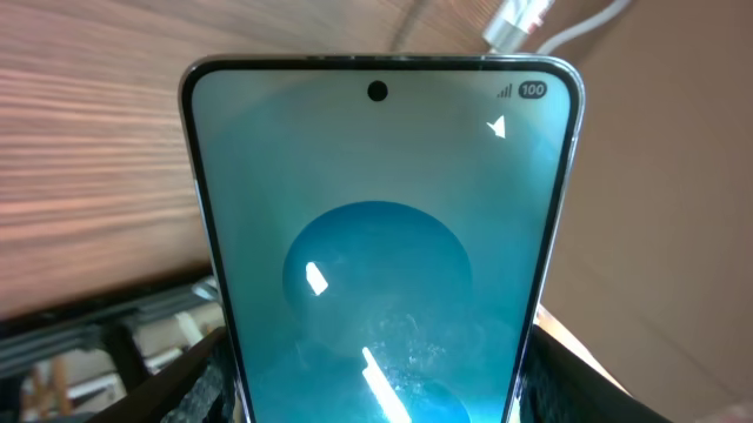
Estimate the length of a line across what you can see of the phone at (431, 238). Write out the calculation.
Real span ≈ 7.0 cm
Edges: (210, 240), (552, 238)
Span in pixels = √((552 - 210)² + (240 - 238)²) = 342 px
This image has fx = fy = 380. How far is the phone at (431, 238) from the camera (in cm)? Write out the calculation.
Depth = focal length · real span / span in pixels = 380 · 7.0 / 342 = 7.8 cm
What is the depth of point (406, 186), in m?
0.07
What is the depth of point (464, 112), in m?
0.07
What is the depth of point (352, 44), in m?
0.32
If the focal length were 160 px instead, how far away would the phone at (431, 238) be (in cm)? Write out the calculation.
Depth = focal length · real span / span in pixels = 160 · 7.0 / 342 = 3.3 cm
